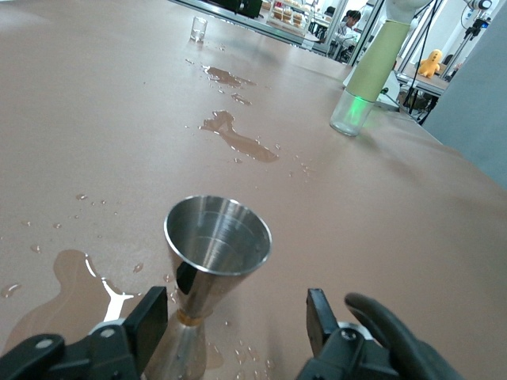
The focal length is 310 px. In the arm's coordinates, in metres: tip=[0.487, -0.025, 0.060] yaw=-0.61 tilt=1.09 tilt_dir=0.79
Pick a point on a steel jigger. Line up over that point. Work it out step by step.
Steel jigger: pixel (218, 237)
Going straight down, the gripper lands at: (236, 309)
Error right in the image ≈ -0.019 m
Error up in the image ≈ 0.016 m
Image right, in the arm's axes = (cos(yaw), sin(yaw)) = (cos(-0.61), sin(-0.61)) = (0.820, -0.573)
Image up, in the arm's axes = (-sin(yaw), cos(yaw)) = (0.573, 0.820)
Move = error right * image right + error up * image up = -0.019 * (0.820, -0.573) + 0.016 * (0.573, 0.820) = (-0.006, 0.024) m
Target = tip + move = (0.487, -0.025) + (-0.006, 0.024) = (0.481, -0.001) m
Length of the move = sqrt((-0.006)^2 + 0.024^2) = 0.025 m
Lined up before the move (within 0.02 m)? 0.025 >= 0.02, so no
